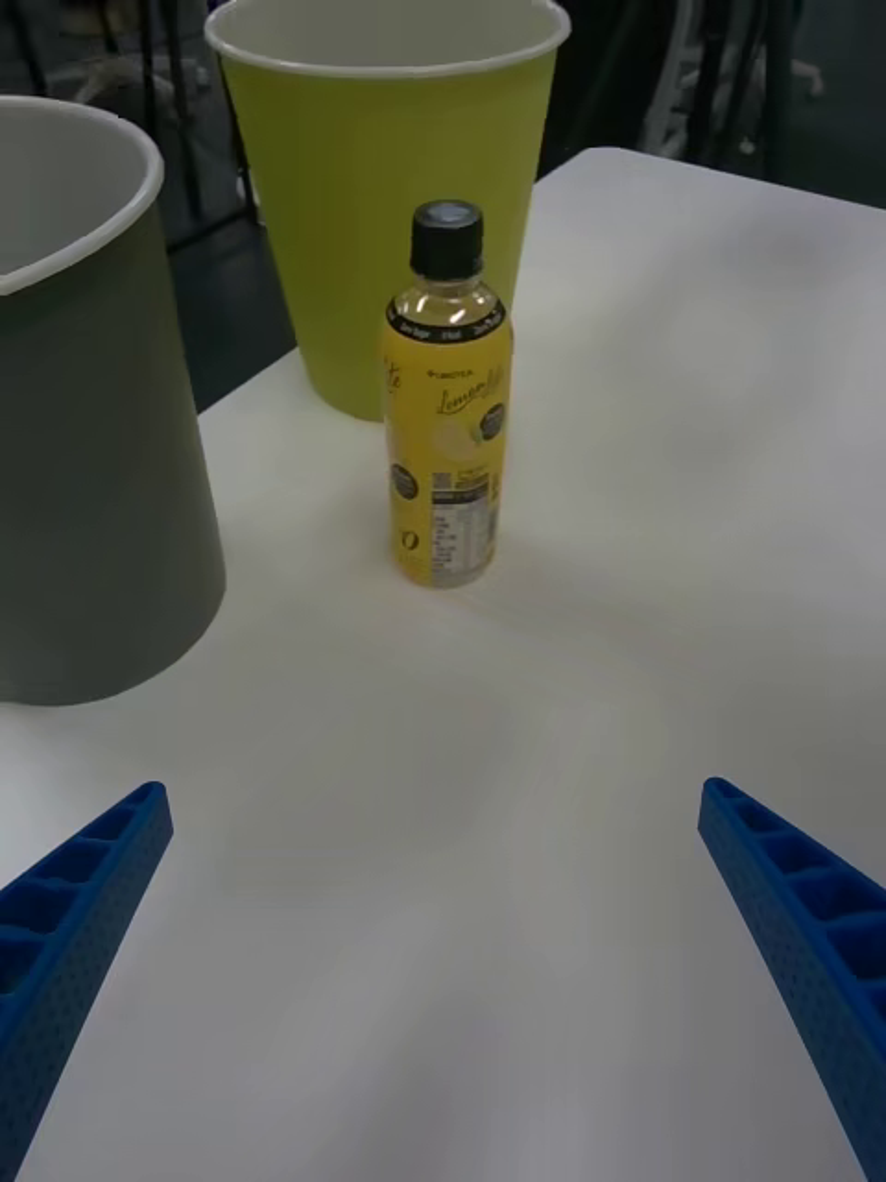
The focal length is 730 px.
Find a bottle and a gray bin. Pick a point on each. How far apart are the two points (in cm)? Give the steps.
Bottle: pixel (445, 398), depth ~ 32.9 cm
Gray bin: pixel (85, 409), depth ~ 26.6 cm
Gap across the image ~ 13.5 cm
Depth gap = 32.9 - 26.6 = 6.3 cm
Distance = sqrt(gap across the image**2 + depth gap**2) = sqrt(13.5**2 + 6.3**2) = 14.9 cm
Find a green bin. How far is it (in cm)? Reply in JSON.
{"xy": [384, 176], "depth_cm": 39.2}
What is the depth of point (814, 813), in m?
0.347
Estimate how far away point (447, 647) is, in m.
0.407
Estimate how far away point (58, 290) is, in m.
0.232
